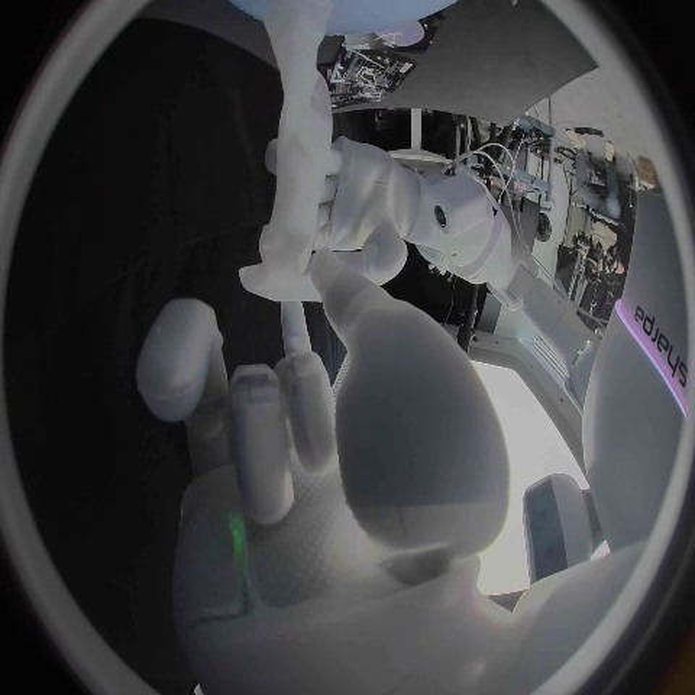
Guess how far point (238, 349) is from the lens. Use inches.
Approx. 28 inches

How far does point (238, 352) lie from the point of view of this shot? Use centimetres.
Approx. 71 centimetres

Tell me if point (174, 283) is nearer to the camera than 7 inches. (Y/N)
N

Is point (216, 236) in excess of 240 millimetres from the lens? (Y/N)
Y

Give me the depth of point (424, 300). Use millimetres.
Approx. 2862 millimetres

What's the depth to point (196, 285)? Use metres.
Approx. 0.51 metres

